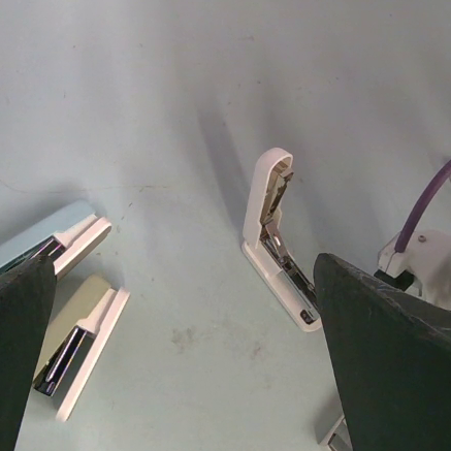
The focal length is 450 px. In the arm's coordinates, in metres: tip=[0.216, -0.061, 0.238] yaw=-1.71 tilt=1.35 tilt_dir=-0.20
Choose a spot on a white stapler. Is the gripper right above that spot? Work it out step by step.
White stapler: pixel (277, 239)
Spot straight below the gripper: (108, 358)
Gap right in the picture: about 0.138 m
Gap up in the picture: about 0.101 m
Picture right, in the arm's axes = (cos(yaw), sin(yaw)) = (cos(-1.71), sin(-1.71)) = (-0.139, -0.990)
Picture up, in the arm's axes = (-sin(yaw), cos(yaw)) = (0.990, -0.139)
Move = gap right * picture right + gap up * picture up = 0.138 * (-0.139, -0.990) + 0.101 * (0.990, -0.139) = (0.081, -0.151) m
New position = tip + move = (0.216, -0.061) + (0.081, -0.151) = (0.297, -0.212) m
Length of the move = sqrt(0.081^2 + (-0.151)^2) = 0.171 m
Lined up (within 0.02 m)? 0.171 >= 0.02, so no
